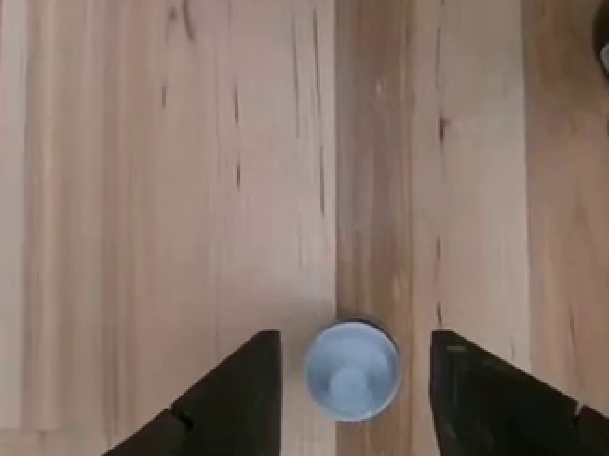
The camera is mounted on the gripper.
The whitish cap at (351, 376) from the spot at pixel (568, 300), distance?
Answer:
Straight line: 6.1 cm.
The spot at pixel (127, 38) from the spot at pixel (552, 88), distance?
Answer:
Straight line: 10.4 cm.
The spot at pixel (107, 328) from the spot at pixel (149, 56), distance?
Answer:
Straight line: 6.9 cm.
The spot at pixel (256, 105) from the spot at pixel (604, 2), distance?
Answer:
Straight line: 8.5 cm.
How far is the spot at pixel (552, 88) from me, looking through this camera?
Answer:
Close to 14.1 cm.
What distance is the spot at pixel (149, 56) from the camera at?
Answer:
15.3 cm.
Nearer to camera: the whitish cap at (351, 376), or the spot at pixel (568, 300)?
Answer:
The whitish cap at (351, 376) is the nearer one.
